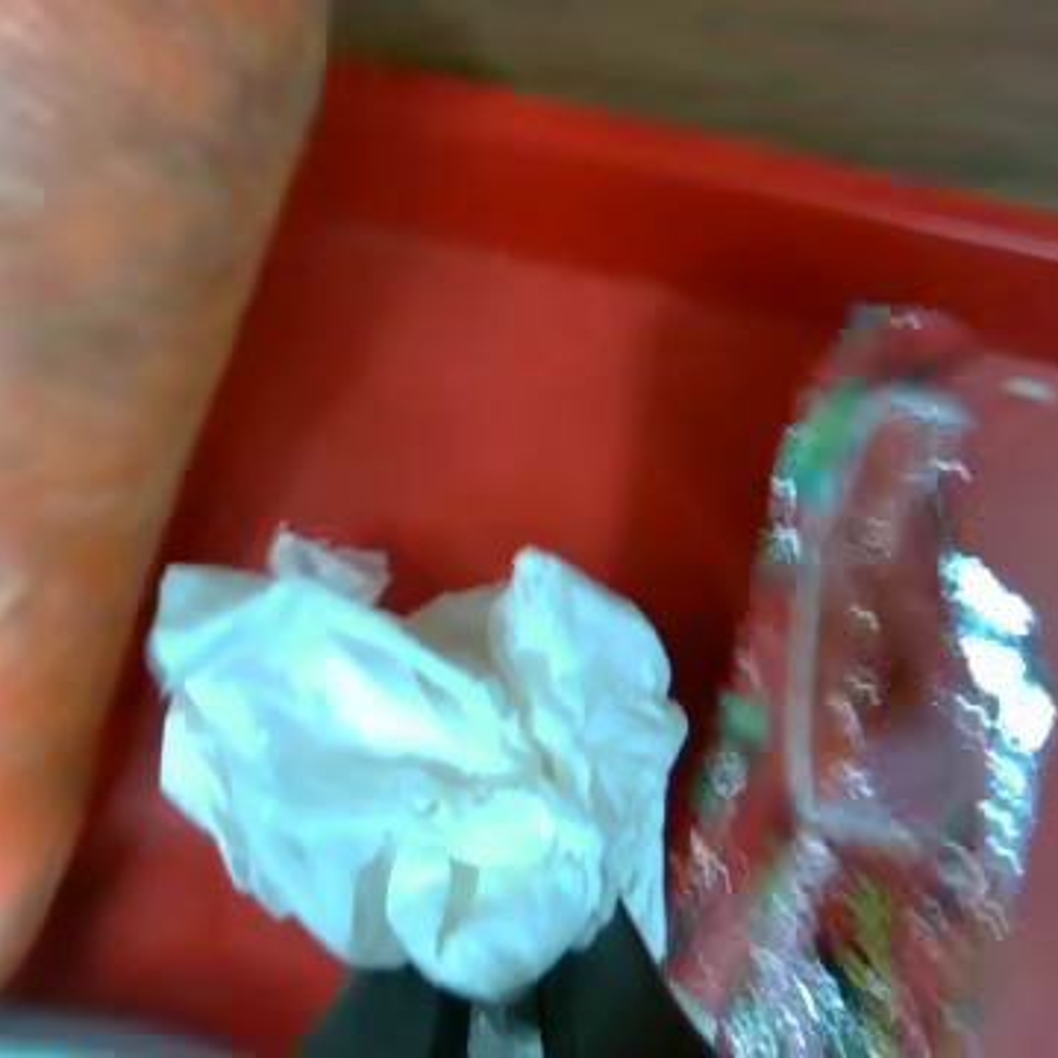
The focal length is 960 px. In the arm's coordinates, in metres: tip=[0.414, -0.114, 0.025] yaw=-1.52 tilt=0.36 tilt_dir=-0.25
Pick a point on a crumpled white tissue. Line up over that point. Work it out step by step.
Crumpled white tissue: at (415, 765)
Going straight down, the gripper lands at: (482, 762)
Gap right in the image ≈ -0.008 m
Gap up in the image ≈ 0.012 m
Image right, in the arm's axes = (cos(yaw), sin(yaw)) = (cos(-1.52), sin(-1.52)) = (0.051, -0.999)
Image up, in the arm's axes = (-sin(yaw), cos(yaw)) = (0.999, 0.051)
Move = gap right × image right + gap up × image up = -0.008 × (0.051, -0.999) + 0.012 × (0.999, 0.051) = (0.012, 0.009) m
New position = tip + move = (0.414, -0.114) + (0.012, 0.009) = (0.426, -0.105) m
Length of the move = √(0.012² + 0.009²) = 0.015 m
Already lined up (within 0.02 m)? 0.015 < 0.02, so yes
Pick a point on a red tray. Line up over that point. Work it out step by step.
Red tray: at (545, 177)
Going straight down, the gripper lands at: (482, 762)
Gap right in the image ≈ 0.006 m
Gap up in the image ≈ 0.071 m
Image right, in the arm's axes = (cos(yaw), sin(yaw)) = (cos(-1.52), sin(-1.52)) = (0.051, -0.999)
Image up, in the arm's axes = (-sin(yaw), cos(yaw)) = (0.999, 0.051)
Move = gap right × image right + gap up × image up = 0.006 × (0.051, -0.999) + 0.071 × (0.999, 0.051) = (0.071, -0.002) m
New position = tip + move = (0.414, -0.114) + (0.071, -0.002) = (0.485, -0.116) m
Length of the move = √(0.071² + (-0.002)²) = 0.071 m
Already lined up (within 0.02 m)? 0.071 ≥ 0.02, so no
